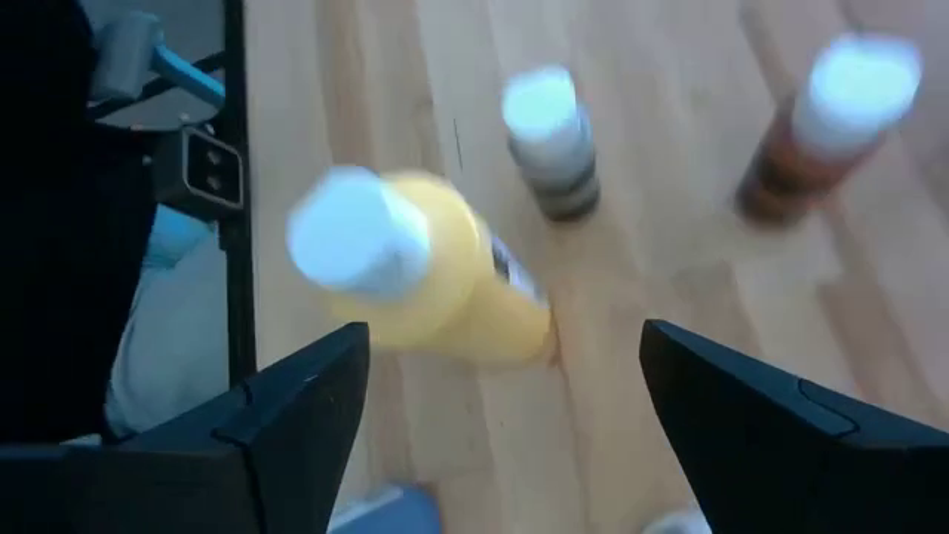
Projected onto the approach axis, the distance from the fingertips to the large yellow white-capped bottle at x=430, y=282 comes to 1.7 centimetres.
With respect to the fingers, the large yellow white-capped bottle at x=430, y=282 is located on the left.
